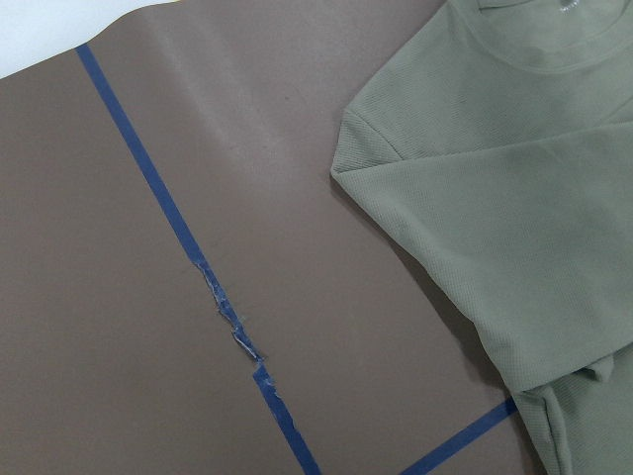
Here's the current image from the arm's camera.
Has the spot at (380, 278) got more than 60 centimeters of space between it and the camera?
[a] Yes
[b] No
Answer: b
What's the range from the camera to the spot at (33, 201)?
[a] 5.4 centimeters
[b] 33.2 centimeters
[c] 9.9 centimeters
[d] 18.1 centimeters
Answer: b
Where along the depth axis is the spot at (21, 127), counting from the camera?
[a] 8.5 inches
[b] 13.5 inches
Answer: b
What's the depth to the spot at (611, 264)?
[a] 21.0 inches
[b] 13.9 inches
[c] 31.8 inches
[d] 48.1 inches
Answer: b
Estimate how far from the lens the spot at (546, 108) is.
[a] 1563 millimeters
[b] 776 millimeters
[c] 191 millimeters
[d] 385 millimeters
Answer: d
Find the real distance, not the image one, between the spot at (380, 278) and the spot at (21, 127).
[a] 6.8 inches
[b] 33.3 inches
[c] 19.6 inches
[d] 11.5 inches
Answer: d
